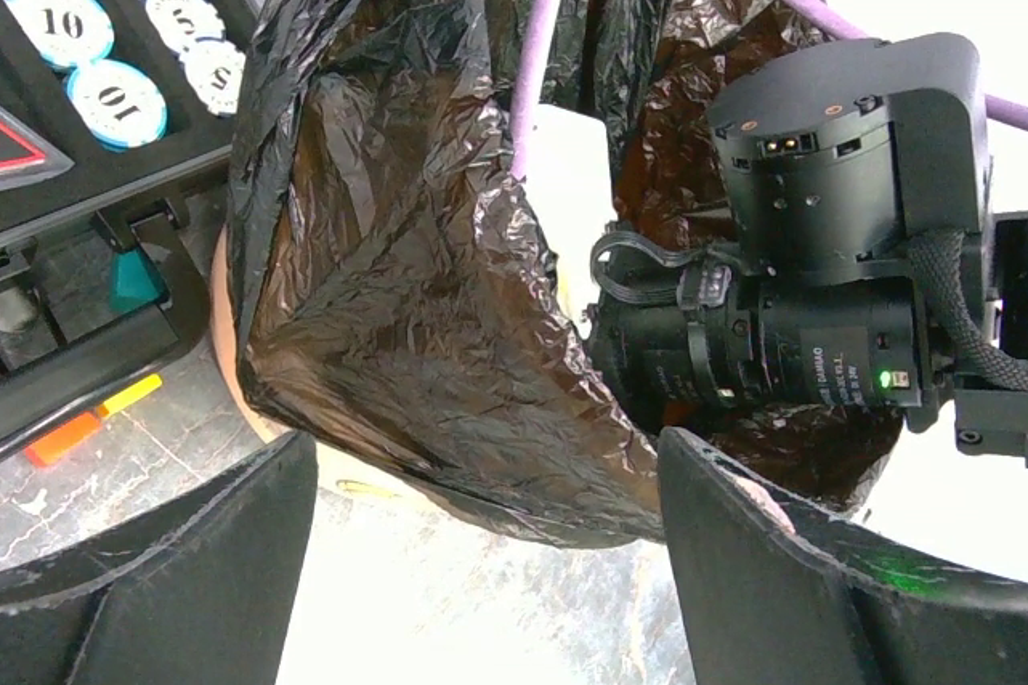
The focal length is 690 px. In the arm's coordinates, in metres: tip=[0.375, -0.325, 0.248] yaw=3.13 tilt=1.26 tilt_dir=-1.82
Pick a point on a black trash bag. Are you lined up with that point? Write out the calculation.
Black trash bag: pixel (412, 355)
Where the gripper would land if it went straight down: (192, 513)
Gap right in the picture ≈ -0.003 m
Gap up in the picture ≈ 0.026 m
Picture right, in the arm's axes = (cos(yaw), sin(yaw)) = (cos(3.13), sin(3.13)) = (-1.000, 0.012)
Picture up, in the arm's axes = (-sin(yaw), cos(yaw)) = (-0.012, -1.000)
Move = gap right × picture right + gap up × picture up = -0.003 × (-1.000, 0.012) + 0.026 × (-0.012, -1.000) = (0.003, -0.026) m
Target = tip + move = (0.375, -0.325) + (0.003, -0.026) = (0.378, -0.351) m
Length of the move = √(0.003² + (-0.026)²) = 0.026 m
Lined up (within 0.02 m)? 0.026 ≥ 0.02, so no
